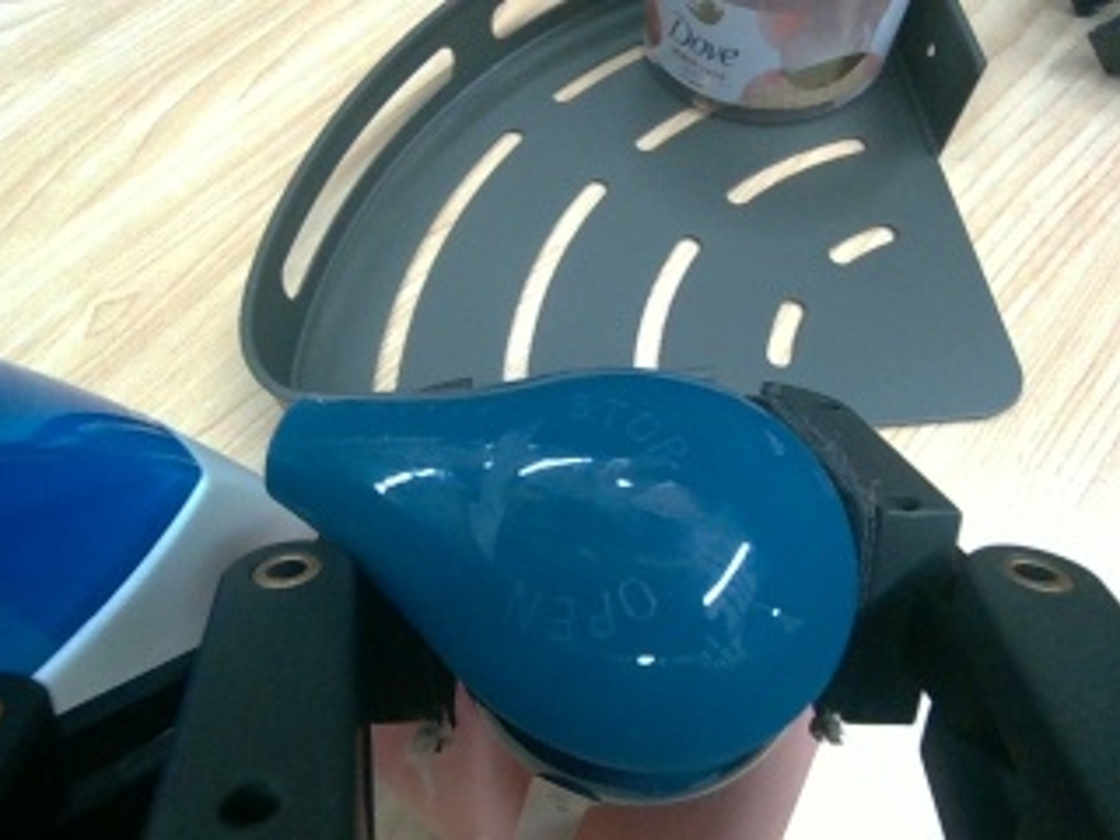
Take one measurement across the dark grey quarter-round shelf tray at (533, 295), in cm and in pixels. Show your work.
Physical size ≈ 22.0 cm
Edge pixels: (278, 211), (957, 211)
Apparent size = 957 - 278 = 679 px
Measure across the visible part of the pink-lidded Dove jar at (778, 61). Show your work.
Physical size ≈ 8.2 cm
Edge pixels: (649, 61), (883, 61)
Apparent size = 883 - 649 = 234 px
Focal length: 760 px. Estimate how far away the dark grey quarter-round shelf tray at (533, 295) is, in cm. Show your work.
Distance = focal length × physical size / apparent size = 760 × 22.0 / 679 = 24.6 cm
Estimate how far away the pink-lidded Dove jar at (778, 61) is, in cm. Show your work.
Distance = focal length × physical size / apparent size = 760 × 8.2 / 234 = 26.6 cm
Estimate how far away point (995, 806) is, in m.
0.064
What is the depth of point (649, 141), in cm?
27.8
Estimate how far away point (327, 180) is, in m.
0.241
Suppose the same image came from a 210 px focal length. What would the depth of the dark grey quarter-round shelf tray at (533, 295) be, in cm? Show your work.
Distance = focal length × physical size / apparent size = 210 × 22.0 / 679 = 6.8 cm
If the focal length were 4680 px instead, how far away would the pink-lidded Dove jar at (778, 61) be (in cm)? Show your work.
Distance = focal length × physical size / apparent size = 4680 × 8.2 / 234 = 164.0 cm
